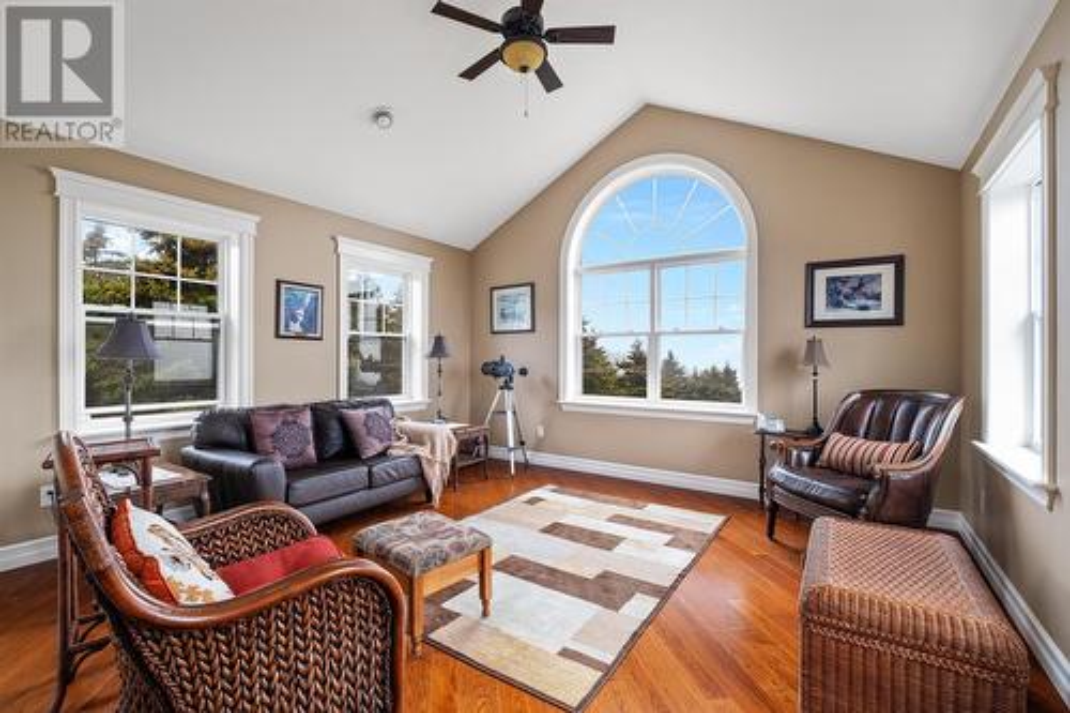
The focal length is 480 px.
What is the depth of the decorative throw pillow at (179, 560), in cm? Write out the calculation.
Edge pixels: (117, 501), (208, 603)
Actual span: about 34.9 cm
Span in pixels = sqrt((208 - 117)^2 + (603 - 501)^2) = 137 px
Depth = focal length * actual span / span in pixels = 480 * 34.9 / 137 = 122.3 cm
